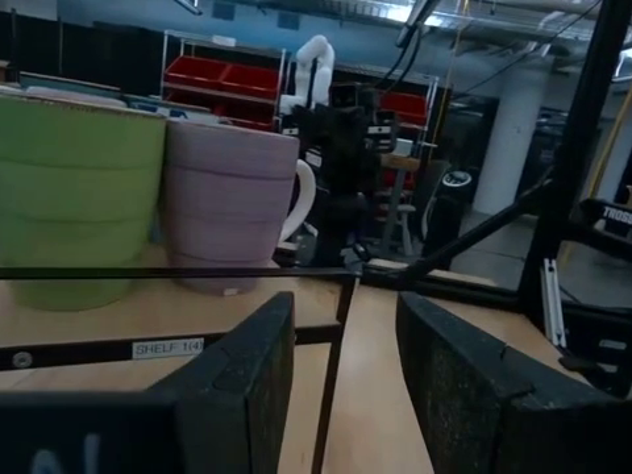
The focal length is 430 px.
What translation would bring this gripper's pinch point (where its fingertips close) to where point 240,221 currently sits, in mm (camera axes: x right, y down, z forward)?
(-53, -29, 135)

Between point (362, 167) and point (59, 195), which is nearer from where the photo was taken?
point (59, 195)

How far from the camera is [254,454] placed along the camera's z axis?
0.208 ft

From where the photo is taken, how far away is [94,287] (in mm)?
198

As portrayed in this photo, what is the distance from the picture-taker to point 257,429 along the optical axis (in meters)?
0.065

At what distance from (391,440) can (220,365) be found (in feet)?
1.189

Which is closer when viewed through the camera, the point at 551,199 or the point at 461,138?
the point at 551,199

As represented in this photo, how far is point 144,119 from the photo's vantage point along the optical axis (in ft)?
0.679

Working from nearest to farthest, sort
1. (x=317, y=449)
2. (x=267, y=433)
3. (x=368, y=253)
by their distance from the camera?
(x=267, y=433) → (x=317, y=449) → (x=368, y=253)

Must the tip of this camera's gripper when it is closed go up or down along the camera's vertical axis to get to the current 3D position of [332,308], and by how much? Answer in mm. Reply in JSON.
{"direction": "down", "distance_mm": 25}

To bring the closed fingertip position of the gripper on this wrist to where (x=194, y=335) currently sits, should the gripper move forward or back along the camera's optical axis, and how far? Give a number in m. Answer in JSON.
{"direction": "forward", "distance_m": 0.110}

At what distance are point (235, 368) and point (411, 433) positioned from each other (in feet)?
1.250

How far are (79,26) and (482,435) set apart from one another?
505.6 cm

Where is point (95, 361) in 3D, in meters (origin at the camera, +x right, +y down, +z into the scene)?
(-0.103, 0.058, 0.196)

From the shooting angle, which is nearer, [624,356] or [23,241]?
[23,241]

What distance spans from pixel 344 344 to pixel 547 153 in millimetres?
5258

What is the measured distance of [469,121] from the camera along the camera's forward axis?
4903 millimetres

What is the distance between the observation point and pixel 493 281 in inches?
36.14

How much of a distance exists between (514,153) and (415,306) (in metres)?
5.451

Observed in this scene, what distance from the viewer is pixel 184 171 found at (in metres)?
0.233

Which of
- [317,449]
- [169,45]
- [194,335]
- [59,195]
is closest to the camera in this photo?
[59,195]

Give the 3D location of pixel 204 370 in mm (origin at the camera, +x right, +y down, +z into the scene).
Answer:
(-17, 21, 65)

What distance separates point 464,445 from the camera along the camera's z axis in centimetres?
7.1

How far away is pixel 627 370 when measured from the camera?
0.757 meters

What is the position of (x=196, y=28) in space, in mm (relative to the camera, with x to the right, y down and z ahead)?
(-1268, -2220, 4521)

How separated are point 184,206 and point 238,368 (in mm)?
187

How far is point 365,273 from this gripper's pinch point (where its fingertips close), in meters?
0.665
